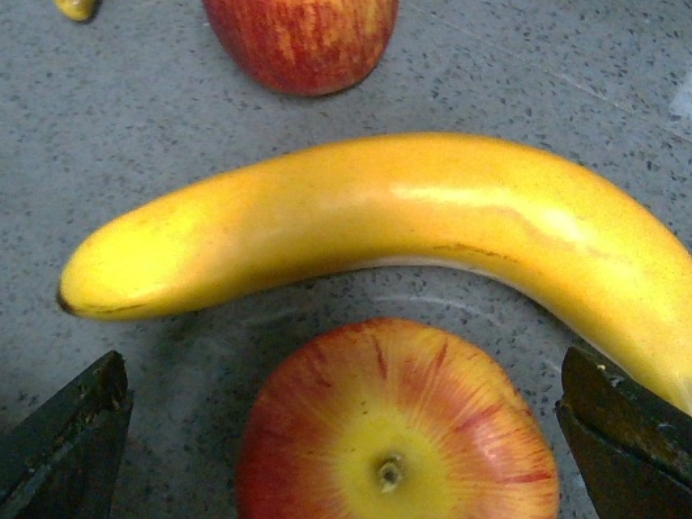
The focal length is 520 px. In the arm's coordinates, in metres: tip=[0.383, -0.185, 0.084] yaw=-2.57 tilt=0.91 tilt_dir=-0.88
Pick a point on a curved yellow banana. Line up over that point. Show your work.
Curved yellow banana: at (509, 212)
Spot straight below the gripper: (333, 362)
Error right in the image ≈ 0.046 m
Error up in the image ≈ 0.043 m
Image right, in the arm's axes = (cos(yaw), sin(yaw)) = (cos(-2.57), sin(-2.57)) = (-0.841, -0.541)
Image up, in the arm's axes = (-sin(yaw), cos(yaw)) = (0.541, -0.841)
Move = error right × image right + error up × image up = 0.046 × (-0.841, -0.541) + 0.043 × (0.541, -0.841) = (-0.015, -0.061) m
Target = tip + move = (0.383, -0.185) + (-0.015, -0.061) = (0.368, -0.246) m
Distance to move = √((-0.015)² + (-0.061)²) = 0.063 m
Already lined up (within 0.02 m)? 0.063 ≥ 0.02, so no
